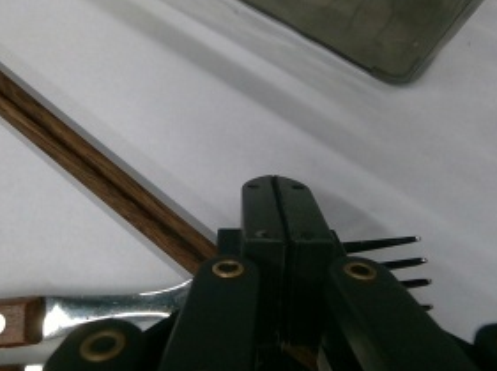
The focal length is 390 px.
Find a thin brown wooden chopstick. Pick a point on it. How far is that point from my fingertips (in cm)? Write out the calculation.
Where the fingertips would meet: pixel (263, 201), depth ≈ 11.2 cm
Thin brown wooden chopstick: pixel (168, 232), depth ≈ 11.8 cm
Ahead = object depth - fingertip depth = 11.8 - 11.2 = 0.6 cm
Right of the fingertips ≈ -2.8 cm
Down from the fingertips ≈ 1.0 cm
Straight-line distance = sqrt(ahead^2 + right^2 + down^2) = sqrt(0.6^2 + (-2.8)^2 + 1.0^2) = 3.0 cm
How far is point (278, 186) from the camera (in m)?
0.09
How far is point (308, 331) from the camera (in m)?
0.08
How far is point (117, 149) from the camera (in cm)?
12.7
